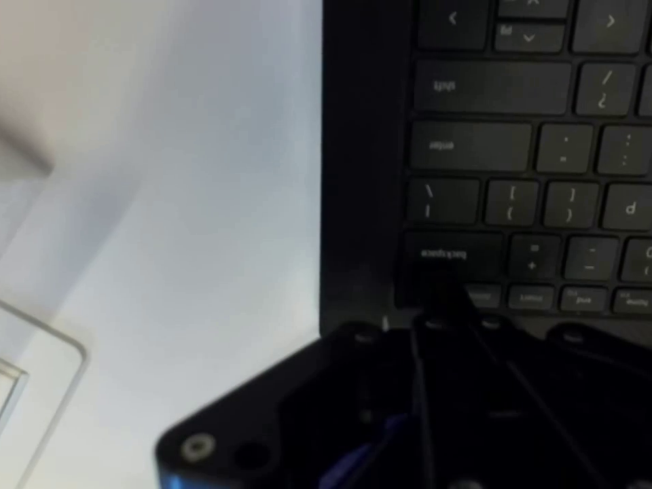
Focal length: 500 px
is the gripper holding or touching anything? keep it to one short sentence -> it doesn't seem to be holding anything, but it's right over the edge of the keyboard by the backspace key and may be touching it.
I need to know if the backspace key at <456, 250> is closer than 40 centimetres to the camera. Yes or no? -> yes
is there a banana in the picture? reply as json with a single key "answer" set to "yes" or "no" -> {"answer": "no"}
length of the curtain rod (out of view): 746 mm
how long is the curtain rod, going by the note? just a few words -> 746 mm
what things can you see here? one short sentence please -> there's a black keyboard that looks like a laptop's, a white surface, part of a black gripper, and a pale object with rounded corners at the left edge.
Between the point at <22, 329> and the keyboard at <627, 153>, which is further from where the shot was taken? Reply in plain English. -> Probably the point at <22, 329>.
